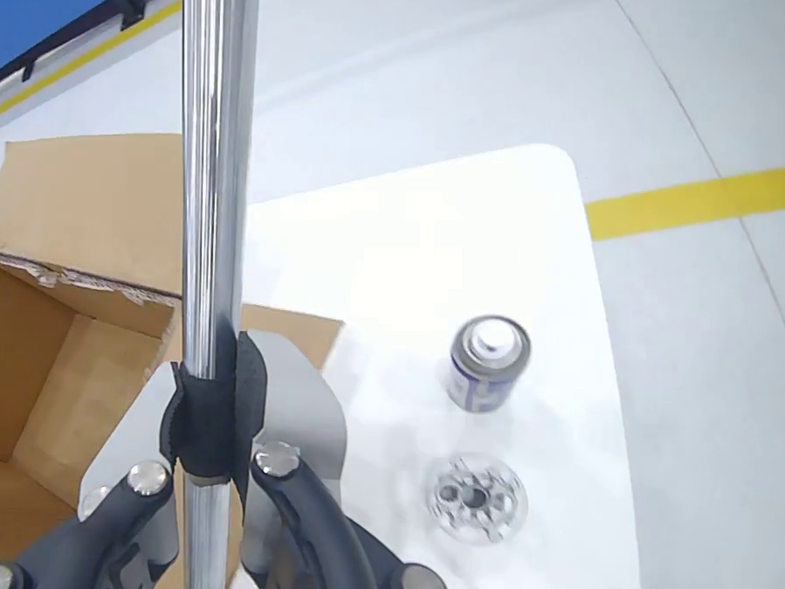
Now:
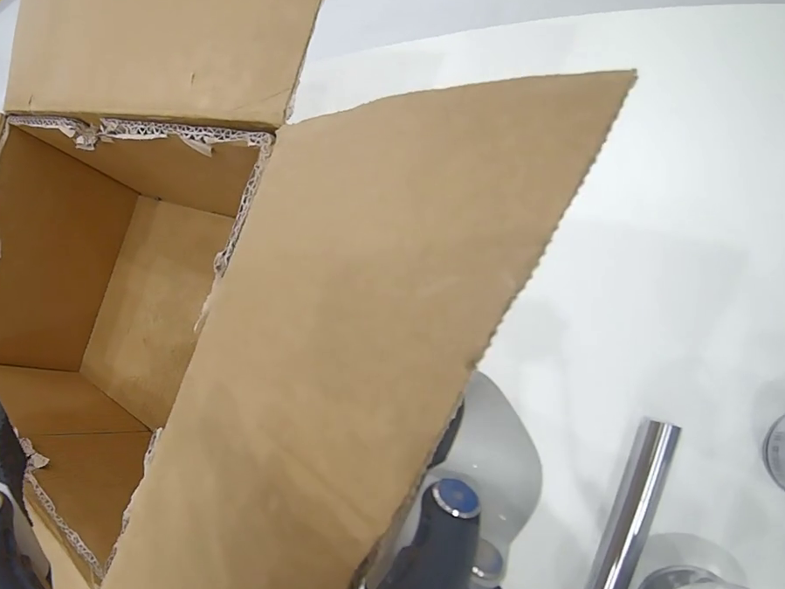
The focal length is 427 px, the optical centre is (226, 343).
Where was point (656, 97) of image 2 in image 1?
[362, 223]
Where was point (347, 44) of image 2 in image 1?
hidden
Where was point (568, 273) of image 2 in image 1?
[337, 321]
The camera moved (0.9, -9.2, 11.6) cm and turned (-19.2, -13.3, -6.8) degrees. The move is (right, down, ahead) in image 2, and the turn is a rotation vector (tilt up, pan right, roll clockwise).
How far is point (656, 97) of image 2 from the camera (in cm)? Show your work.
Same point in image 1: (362, 223)
Lens distortion: too large to triangulate
Depth by eye ≈ 22.0 cm
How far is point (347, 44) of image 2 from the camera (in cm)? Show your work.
Same point in image 1: hidden, so can't triangulate
Depth by eye ≈ 103.9 cm
